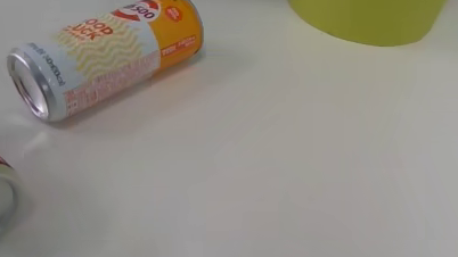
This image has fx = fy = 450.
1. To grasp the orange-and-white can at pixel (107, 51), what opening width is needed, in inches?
Just about 2.1 inches.
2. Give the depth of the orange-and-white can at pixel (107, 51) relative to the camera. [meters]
Maybe 0.296 meters.
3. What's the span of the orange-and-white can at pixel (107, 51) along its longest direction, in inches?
It comes to about 5.5 inches.
